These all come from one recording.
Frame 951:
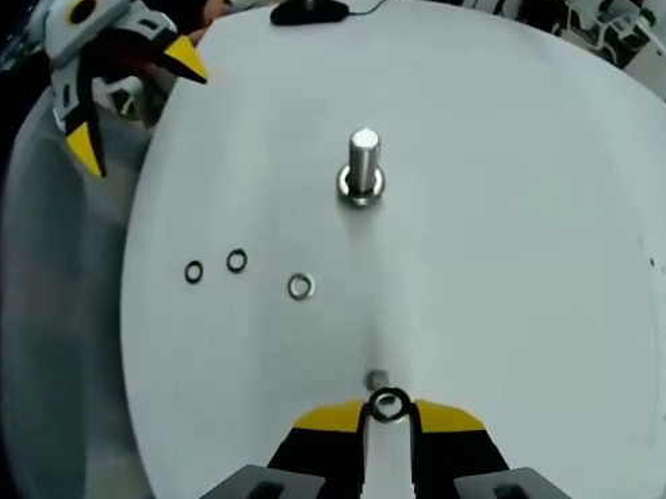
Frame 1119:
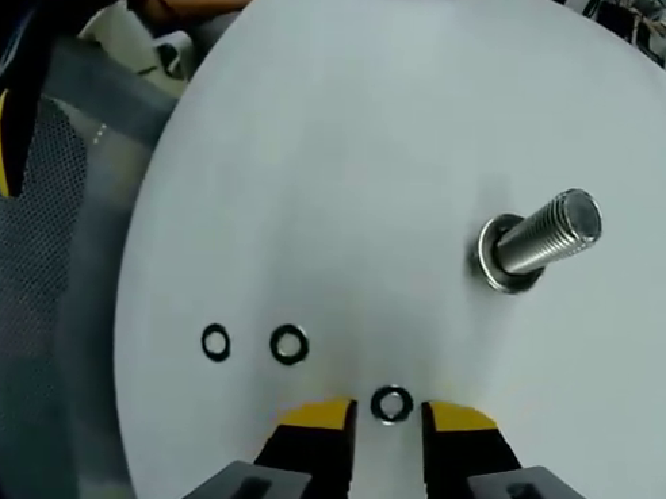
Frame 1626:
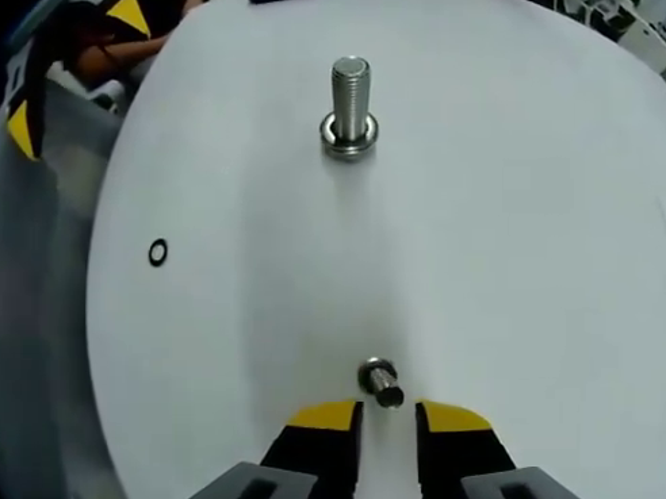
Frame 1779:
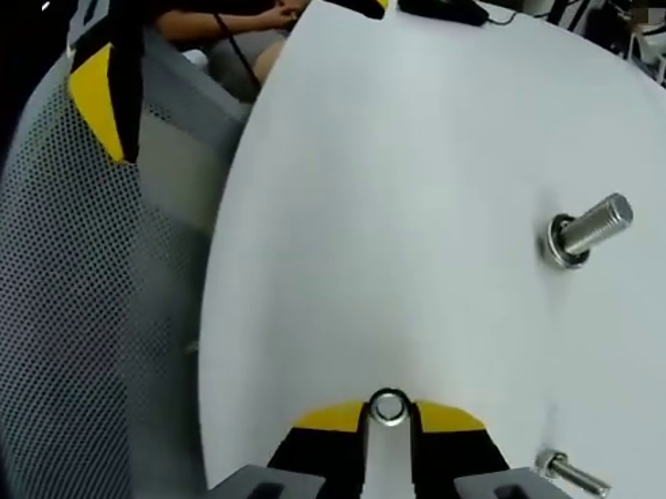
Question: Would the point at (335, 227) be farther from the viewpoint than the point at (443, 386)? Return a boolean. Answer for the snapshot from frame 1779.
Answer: true

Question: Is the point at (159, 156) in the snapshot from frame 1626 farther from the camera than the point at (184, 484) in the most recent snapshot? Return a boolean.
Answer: true

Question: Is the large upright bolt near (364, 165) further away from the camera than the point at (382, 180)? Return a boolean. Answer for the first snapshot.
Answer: false

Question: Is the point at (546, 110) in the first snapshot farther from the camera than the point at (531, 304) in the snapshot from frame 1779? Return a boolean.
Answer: true

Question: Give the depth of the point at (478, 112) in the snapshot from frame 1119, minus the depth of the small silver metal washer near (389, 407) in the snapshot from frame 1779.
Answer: 0.027 m

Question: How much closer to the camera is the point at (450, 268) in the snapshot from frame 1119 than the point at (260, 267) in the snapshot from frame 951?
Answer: 0.085 m

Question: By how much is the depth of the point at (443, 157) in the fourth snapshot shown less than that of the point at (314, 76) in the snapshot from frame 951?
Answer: 0.095 m

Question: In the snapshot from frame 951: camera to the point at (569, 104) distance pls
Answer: 0.259 m

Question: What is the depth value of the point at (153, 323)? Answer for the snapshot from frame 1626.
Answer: 0.159 m

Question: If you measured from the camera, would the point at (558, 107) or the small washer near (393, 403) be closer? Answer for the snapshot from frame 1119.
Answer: the small washer near (393, 403)

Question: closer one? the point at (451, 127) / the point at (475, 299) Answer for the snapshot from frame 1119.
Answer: the point at (475, 299)

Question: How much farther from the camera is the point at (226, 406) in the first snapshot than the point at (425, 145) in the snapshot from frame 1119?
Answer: 0.037 m

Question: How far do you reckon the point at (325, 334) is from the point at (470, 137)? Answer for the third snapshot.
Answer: 0.169 m

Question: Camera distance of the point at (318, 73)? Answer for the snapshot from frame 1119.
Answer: 0.171 m

